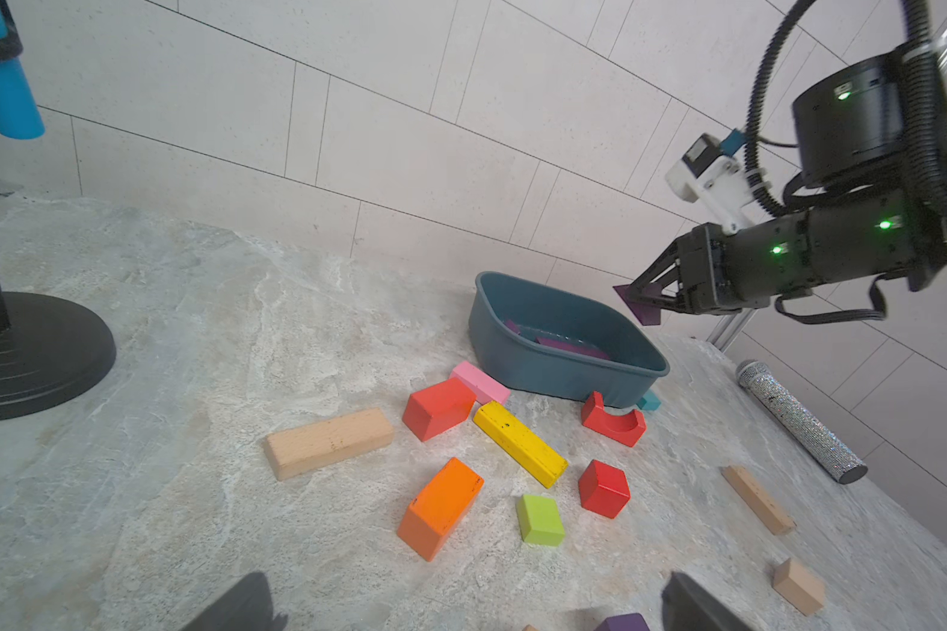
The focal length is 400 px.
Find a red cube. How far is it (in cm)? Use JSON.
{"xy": [603, 483], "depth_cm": 35.4}
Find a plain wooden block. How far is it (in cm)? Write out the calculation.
Position in the image: (302, 449)
Opposite edges: (268, 460), (387, 420)
Size in pixels = √((387 - 268)² + (460 - 420)²) = 126 px
Real size ≈ 9.2 cm
Depth = focal length × real size / size in pixels = 400 × 9.2 / 126 = 29.2 cm
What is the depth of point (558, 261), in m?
0.762
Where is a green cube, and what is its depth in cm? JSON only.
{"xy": [539, 516], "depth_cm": 31.7}
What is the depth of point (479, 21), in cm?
51.8
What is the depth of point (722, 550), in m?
0.395
